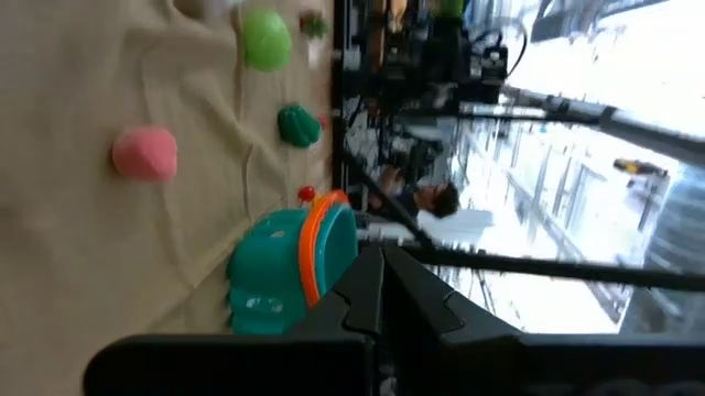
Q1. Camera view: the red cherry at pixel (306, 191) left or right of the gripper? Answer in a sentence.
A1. From the hand's current position, the red cherry at pixel (306, 191) is to the left.

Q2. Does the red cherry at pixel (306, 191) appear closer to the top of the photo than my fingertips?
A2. Yes.

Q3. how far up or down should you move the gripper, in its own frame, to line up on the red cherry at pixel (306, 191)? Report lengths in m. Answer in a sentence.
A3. For the arm to point straight at the red cherry at pixel (306, 191), its up/down shift in the tool frame is 0.113 metres down.

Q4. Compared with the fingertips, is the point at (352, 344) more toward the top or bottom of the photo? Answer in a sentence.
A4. The point at (352, 344) is nearer the bottom of the photo than the fingertips.

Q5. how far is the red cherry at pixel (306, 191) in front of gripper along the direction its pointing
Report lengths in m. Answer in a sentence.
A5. The along-axis distance from the fingertips to the red cherry at pixel (306, 191) works out to 0.406 metres.

